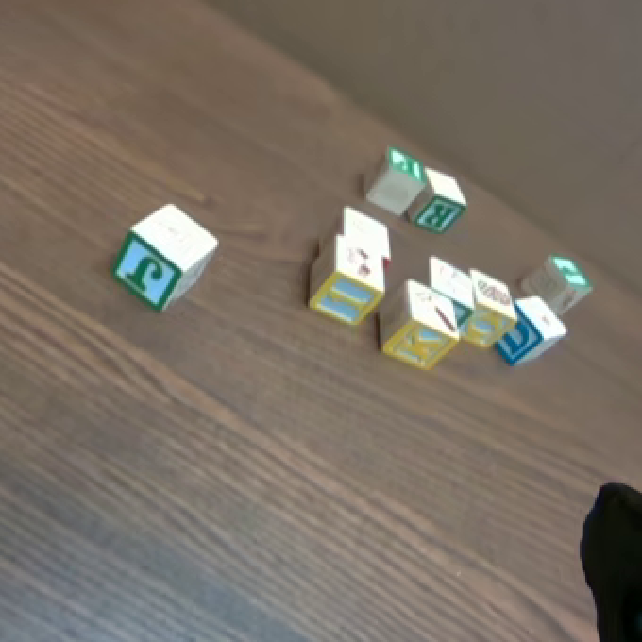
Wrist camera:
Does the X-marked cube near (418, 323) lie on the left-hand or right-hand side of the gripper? right
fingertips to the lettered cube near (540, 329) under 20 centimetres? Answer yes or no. no
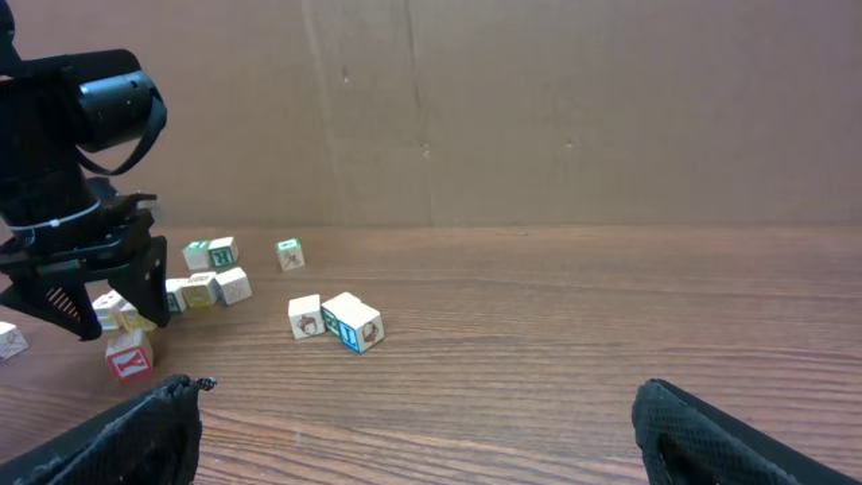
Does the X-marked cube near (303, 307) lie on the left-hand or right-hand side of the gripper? left
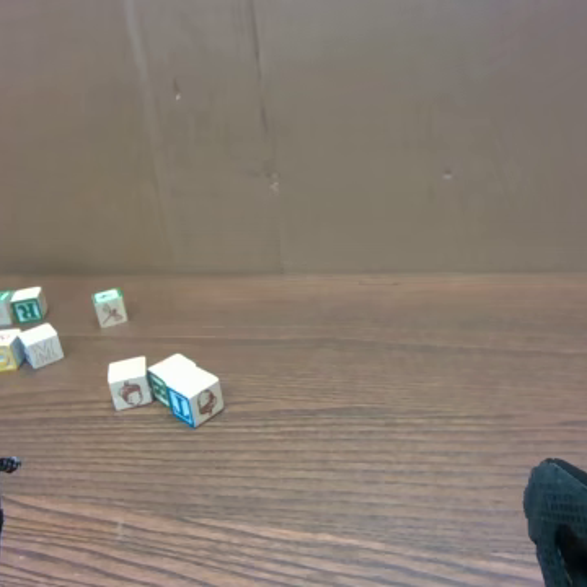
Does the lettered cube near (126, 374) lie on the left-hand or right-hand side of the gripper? left
